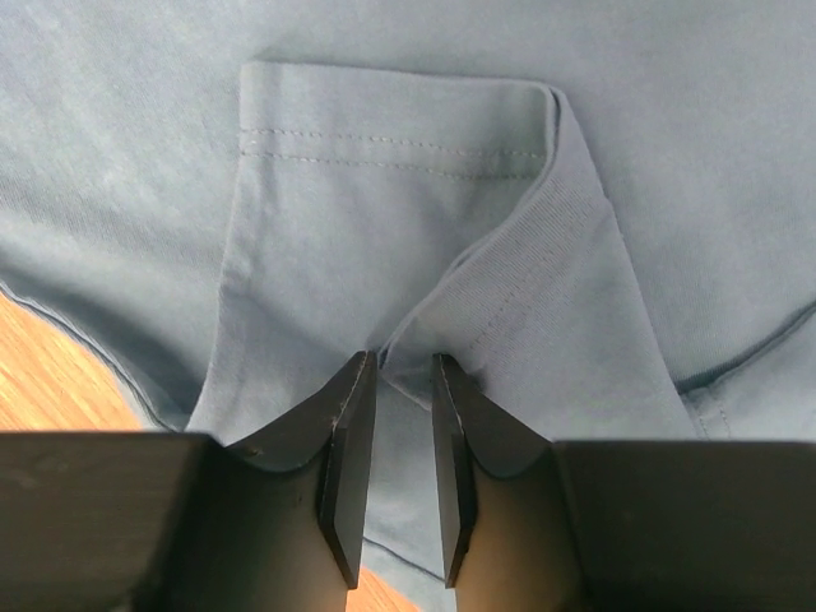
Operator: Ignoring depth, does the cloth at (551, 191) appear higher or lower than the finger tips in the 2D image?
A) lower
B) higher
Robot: B) higher
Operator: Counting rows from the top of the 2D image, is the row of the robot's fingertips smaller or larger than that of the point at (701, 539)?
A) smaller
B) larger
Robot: A) smaller
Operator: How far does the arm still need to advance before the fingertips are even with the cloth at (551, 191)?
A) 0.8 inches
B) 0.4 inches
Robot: A) 0.8 inches
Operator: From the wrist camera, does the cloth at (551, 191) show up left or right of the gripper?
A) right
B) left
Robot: A) right
